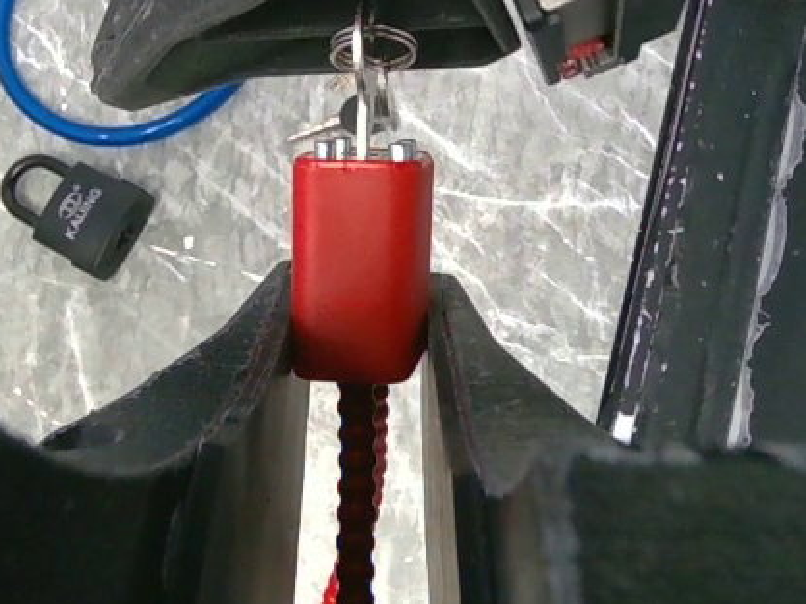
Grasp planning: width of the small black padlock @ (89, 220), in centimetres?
5.0 centimetres
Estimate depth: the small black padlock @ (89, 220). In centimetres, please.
47.4 centimetres
